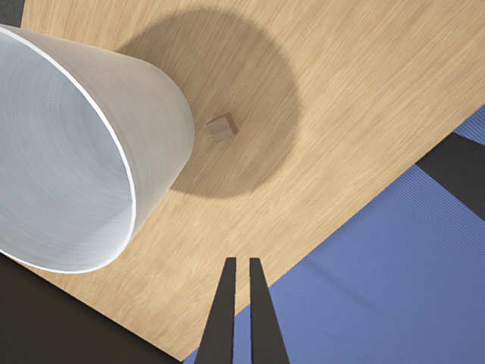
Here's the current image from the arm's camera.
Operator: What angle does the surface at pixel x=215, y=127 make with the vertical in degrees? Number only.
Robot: 90
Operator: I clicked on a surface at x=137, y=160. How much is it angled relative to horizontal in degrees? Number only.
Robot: 86
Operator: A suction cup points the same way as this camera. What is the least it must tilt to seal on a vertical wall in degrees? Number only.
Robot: 63
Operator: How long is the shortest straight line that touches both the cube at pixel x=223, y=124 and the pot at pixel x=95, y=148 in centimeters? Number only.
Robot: 2.5
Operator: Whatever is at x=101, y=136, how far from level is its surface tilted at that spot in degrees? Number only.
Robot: 0
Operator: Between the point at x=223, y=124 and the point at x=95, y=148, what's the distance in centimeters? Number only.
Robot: 23.7
